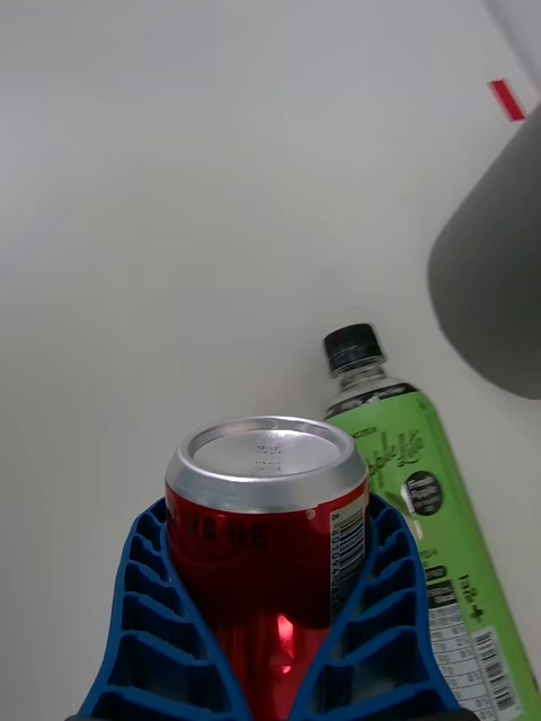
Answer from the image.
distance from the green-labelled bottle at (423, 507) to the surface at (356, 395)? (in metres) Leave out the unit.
0.061
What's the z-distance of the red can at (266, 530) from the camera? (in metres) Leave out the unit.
0.096
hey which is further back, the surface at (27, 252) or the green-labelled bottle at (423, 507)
surface at (27, 252)
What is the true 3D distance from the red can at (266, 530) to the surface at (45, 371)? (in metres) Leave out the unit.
0.202
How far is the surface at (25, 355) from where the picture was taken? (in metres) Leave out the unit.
0.251
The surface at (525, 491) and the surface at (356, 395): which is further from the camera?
surface at (525, 491)
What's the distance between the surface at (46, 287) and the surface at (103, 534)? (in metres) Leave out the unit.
0.148
